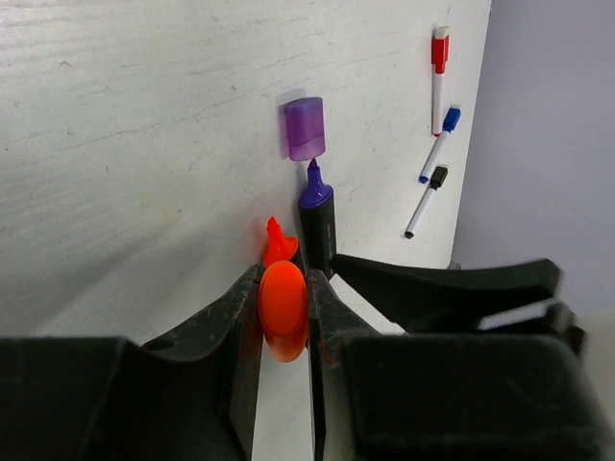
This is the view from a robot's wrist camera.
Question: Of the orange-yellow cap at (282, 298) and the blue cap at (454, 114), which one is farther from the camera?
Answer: That's the blue cap.

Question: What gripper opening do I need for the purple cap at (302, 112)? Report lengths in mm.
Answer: 22 mm or so.

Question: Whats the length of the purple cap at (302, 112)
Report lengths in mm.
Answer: About 34 mm, I think.

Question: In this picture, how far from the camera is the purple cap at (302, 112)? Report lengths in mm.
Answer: 201 mm.

